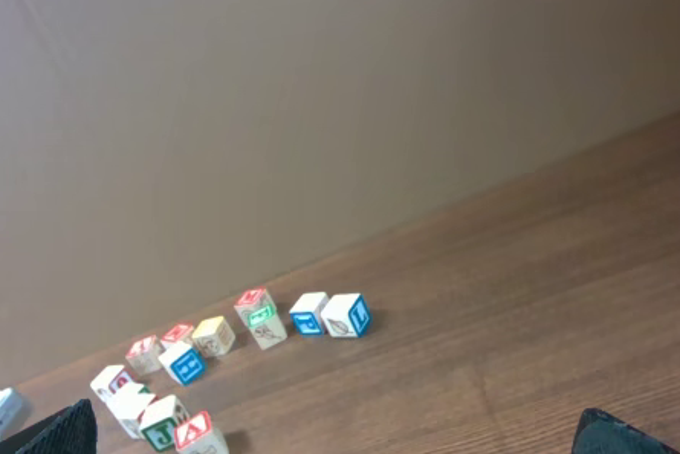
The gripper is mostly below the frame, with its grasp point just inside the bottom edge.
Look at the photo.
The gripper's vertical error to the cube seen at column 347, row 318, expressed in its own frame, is 17 cm down.
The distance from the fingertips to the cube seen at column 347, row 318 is 35 cm.
